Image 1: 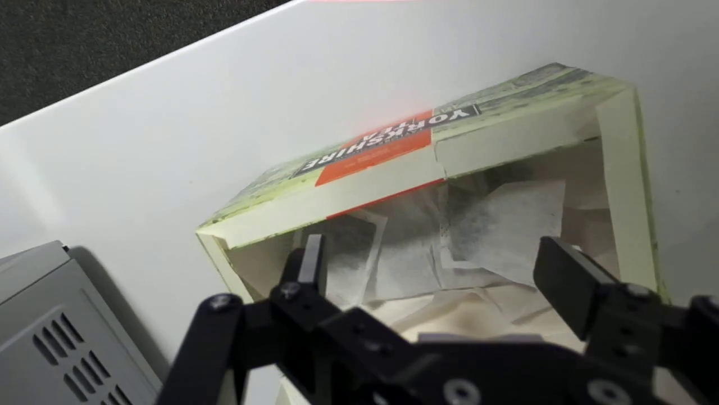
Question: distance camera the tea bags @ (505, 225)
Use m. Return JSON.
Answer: {"result_m": 0.257}

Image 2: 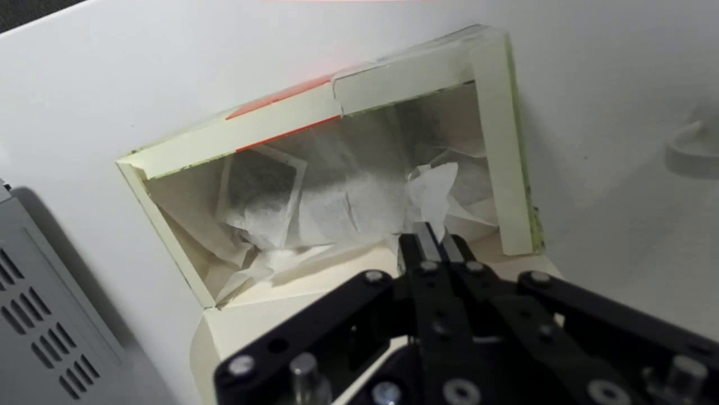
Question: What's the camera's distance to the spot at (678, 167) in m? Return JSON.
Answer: {"result_m": 0.264}

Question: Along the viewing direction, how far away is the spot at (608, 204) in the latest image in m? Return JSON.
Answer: {"result_m": 0.354}

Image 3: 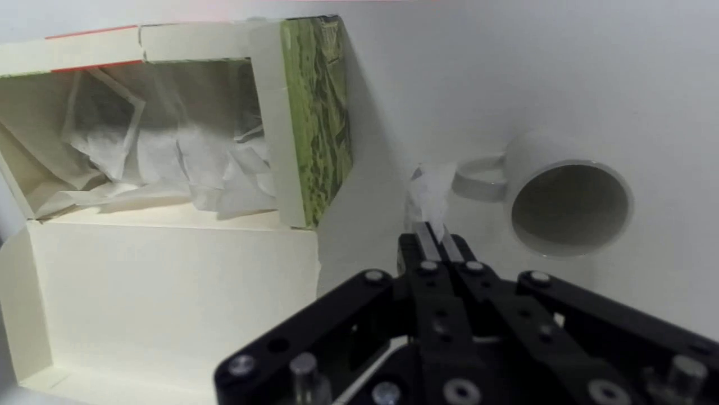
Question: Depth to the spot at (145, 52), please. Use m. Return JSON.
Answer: {"result_m": 0.235}

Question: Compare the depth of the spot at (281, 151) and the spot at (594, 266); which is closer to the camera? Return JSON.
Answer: {"result": "spot at (281, 151)"}

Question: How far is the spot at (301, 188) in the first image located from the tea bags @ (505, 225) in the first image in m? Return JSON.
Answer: {"result_m": 0.129}

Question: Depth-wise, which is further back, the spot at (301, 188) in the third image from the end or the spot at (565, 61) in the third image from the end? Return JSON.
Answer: {"result": "spot at (565, 61) in the third image from the end"}

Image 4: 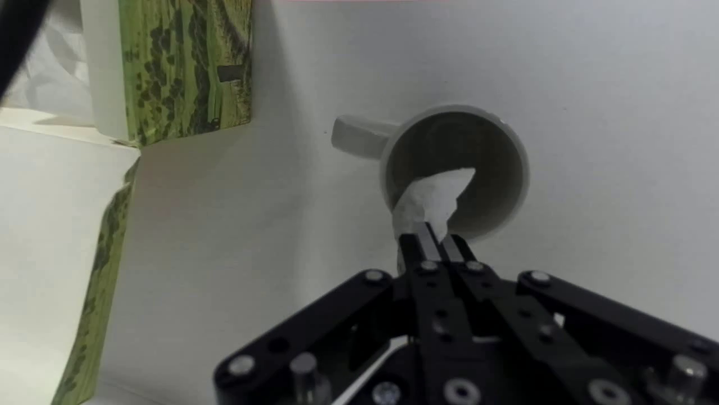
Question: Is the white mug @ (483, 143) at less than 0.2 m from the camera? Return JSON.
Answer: {"result": false}

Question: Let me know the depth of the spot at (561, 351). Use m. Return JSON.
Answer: {"result_m": 0.086}

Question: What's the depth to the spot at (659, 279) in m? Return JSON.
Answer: {"result_m": 0.300}

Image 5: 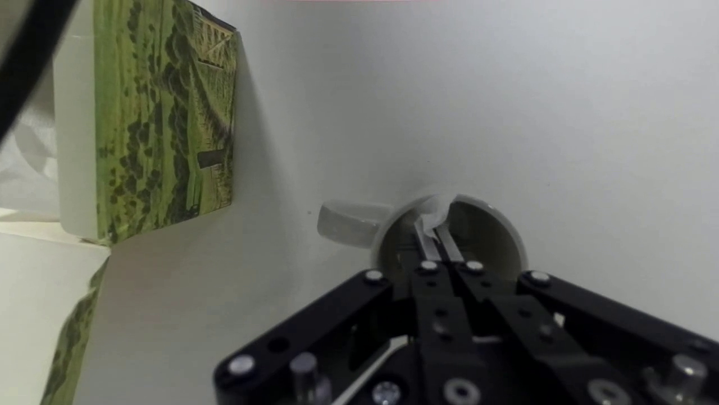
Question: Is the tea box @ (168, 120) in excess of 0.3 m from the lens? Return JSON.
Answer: {"result": false}

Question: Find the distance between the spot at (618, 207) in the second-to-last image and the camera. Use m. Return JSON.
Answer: {"result_m": 0.291}

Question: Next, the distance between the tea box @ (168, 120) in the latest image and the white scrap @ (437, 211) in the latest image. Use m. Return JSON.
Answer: {"result_m": 0.163}

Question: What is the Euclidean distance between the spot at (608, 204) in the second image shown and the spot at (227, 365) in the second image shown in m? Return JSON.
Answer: {"result_m": 0.362}

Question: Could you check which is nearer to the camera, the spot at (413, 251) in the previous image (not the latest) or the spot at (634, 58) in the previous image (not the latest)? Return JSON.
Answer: {"result": "spot at (413, 251) in the previous image (not the latest)"}

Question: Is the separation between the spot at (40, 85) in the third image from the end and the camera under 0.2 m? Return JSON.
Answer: {"result": false}

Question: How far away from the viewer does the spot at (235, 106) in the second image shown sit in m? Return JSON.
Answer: {"result_m": 0.366}

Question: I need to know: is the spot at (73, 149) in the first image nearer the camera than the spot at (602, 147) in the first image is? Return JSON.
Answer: {"result": false}

